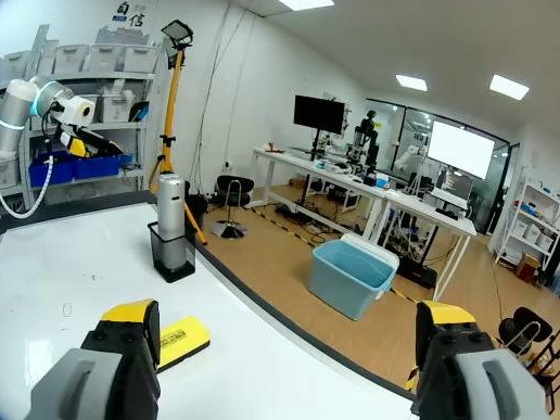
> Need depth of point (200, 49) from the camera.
2025 millimeters
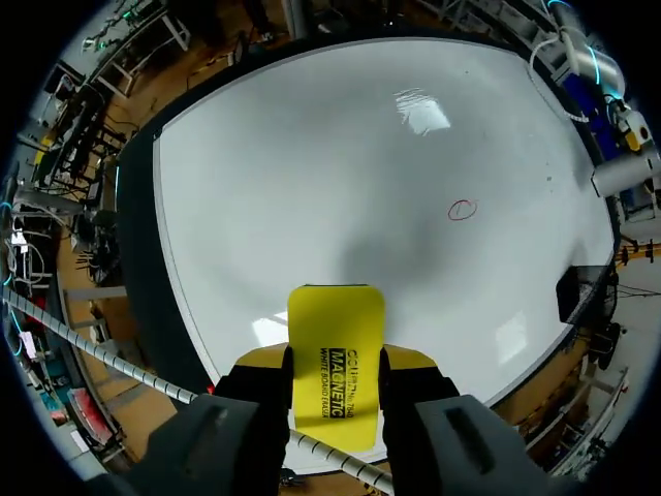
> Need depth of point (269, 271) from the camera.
210 millimeters
